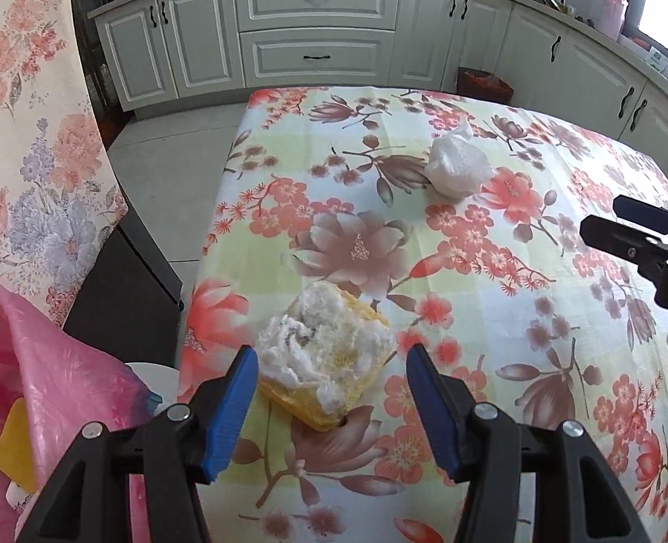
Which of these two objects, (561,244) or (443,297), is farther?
(561,244)

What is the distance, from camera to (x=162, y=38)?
3.397 ft

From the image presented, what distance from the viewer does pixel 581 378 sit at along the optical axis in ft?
0.514

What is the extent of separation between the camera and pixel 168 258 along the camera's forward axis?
92.7 cm

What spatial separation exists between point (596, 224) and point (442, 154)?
118 mm

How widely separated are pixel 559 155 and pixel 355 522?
0.417 metres

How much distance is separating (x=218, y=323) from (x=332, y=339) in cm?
7.4

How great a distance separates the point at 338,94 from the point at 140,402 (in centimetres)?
36.3

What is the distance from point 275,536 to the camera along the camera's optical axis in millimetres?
114

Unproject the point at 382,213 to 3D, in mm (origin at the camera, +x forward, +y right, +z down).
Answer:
(225, 36, -42)

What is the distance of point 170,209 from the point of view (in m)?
1.048

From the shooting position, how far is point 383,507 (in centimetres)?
12.5

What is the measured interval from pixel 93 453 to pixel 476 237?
245 millimetres

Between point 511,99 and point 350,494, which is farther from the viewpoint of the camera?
point 511,99

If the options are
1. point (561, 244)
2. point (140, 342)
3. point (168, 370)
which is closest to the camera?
point (561, 244)

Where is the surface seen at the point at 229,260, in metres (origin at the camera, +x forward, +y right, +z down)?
(0.200, -0.070, -0.008)

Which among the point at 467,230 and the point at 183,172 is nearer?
the point at 467,230

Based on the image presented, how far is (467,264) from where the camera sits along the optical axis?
20.3 cm

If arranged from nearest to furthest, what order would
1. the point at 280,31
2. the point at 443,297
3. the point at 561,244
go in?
the point at 443,297 → the point at 561,244 → the point at 280,31

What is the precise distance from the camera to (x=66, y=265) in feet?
1.069

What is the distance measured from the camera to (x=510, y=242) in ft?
0.708

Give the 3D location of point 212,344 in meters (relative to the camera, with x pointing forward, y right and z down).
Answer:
(0.169, -0.070, 0.042)

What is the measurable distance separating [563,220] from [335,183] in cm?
21.4
